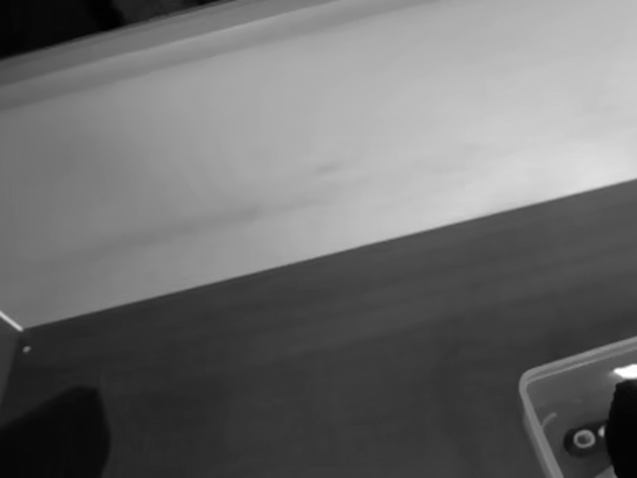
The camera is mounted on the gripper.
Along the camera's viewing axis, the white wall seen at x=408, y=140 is 65.9 cm out.
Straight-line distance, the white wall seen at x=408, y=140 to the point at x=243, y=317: 34.2 cm.
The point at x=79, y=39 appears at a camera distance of 55.9 cm.
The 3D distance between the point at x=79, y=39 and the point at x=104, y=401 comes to 46.3 cm.
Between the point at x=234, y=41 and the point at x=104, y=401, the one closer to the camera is the point at x=234, y=41.
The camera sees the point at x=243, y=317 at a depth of 77.8 cm.
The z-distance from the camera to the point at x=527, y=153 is 70.0 cm.
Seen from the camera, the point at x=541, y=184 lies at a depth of 75.0 cm.
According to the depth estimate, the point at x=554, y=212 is 76.5 cm from the camera.
